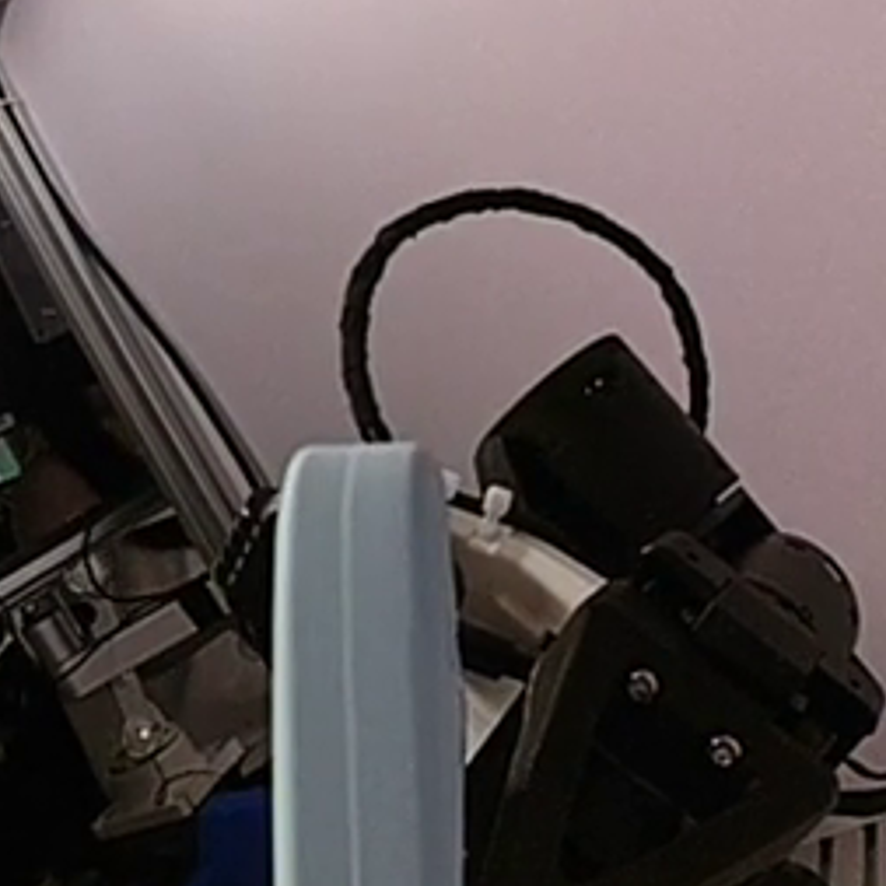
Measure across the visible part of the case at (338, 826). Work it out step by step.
Physical span ≈ 1.2 cm
Opposite edges: (271, 826), (460, 826)
Apparent span = 460 - 271 = 189 px
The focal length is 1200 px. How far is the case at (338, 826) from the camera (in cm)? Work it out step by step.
Distance from the camera = focal length * physical span / apparent span = 1200 * 1.2 / 189 = 7.6 cm
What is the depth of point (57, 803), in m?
3.63
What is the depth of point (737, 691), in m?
0.22
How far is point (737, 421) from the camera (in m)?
0.63
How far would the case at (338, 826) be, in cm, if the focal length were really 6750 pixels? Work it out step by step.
Distance from the camera = focal length * physical span / apparent span = 6750 * 1.2 / 189 = 42.9 cm
